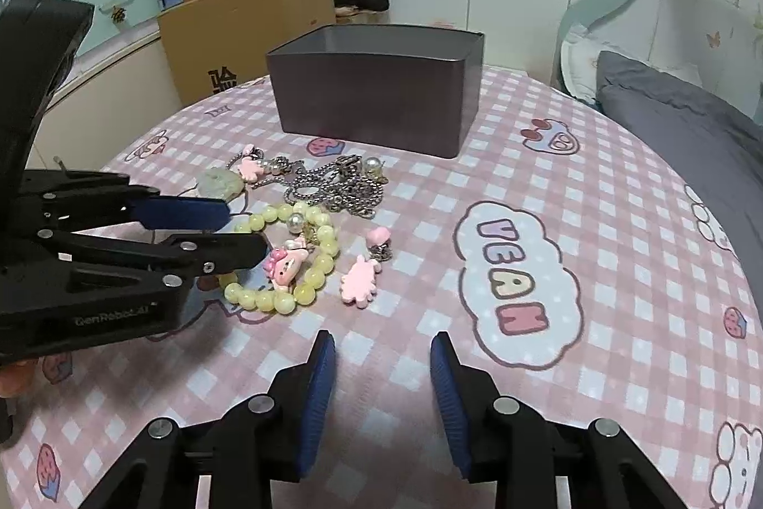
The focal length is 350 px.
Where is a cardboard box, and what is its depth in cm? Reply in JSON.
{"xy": [219, 37], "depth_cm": 69.3}
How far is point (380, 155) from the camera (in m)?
0.22
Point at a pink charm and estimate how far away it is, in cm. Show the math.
Pixel: (358, 285)
Endpoints: (353, 302), (367, 260)
Apparent span = sqrt((367 - 353)^2 + (302 - 260)^2) = 44 px
True span ≈ 2.0 cm
Depth = focal length * true span / apparent span = 350 * 2.0 / 44 = 15.9 cm
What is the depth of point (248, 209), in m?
0.19
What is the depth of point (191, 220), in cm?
16.8
